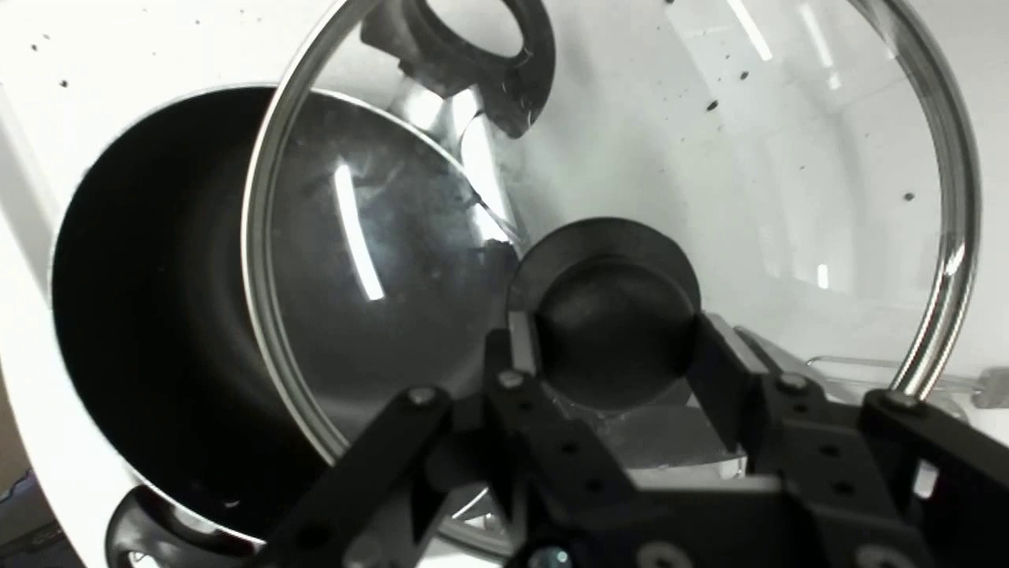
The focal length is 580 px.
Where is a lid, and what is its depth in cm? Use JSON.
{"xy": [727, 140], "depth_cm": 33.4}
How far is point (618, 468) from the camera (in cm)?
9.2
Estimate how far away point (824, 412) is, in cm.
11.6
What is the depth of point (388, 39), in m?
0.227
